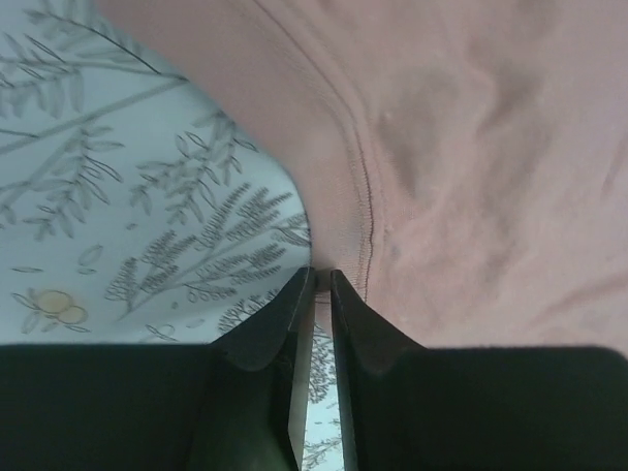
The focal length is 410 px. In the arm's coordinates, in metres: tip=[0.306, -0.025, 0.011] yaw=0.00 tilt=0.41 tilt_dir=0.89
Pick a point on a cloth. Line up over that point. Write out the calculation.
Cloth: at (462, 125)
Where the gripper would land: (317, 274)
Gap right in the image ~ 0.050 m
Gap up in the image ~ 0.052 m
Image right, in the arm's axes = (cos(yaw), sin(yaw)) = (cos(0.00), sin(0.00)) = (1.000, 0.000)
Image up, in the arm's axes = (-sin(yaw), cos(yaw)) = (0.000, 1.000)
Move = gap right * image right + gap up * image up = 0.050 * (1.000, 0.000) + 0.052 * (0.000, 1.000) = (0.050, 0.052) m
New position = tip + move = (0.306, -0.025) + (0.050, 0.052) = (0.356, 0.027) m
Length of the move = sqrt(0.050**2 + 0.052**2) = 0.072 m
Lined up to begin with (within 0.02 m)? 0.072 >= 0.02, so no
